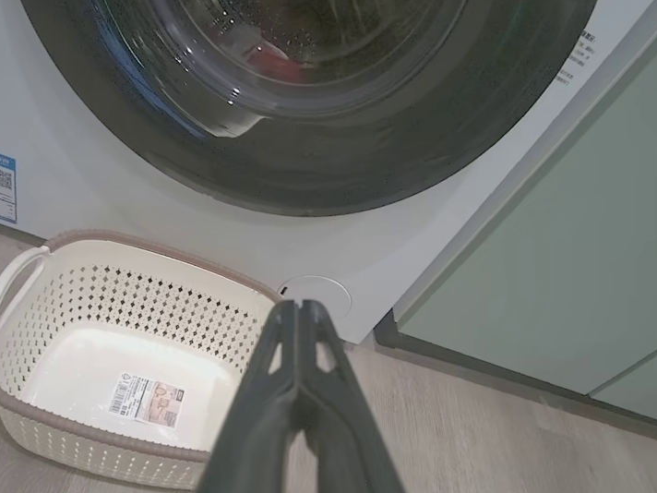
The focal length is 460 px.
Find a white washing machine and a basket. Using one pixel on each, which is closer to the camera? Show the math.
White washing machine: pixel (262, 102), depth ≈ 46.1 cm
Basket: pixel (114, 347), depth ≈ 57.9 cm
Depths: 46.1 < 57.9
Closer: white washing machine
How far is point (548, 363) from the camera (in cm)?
75.2
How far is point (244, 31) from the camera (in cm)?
44.5
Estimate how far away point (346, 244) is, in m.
0.585
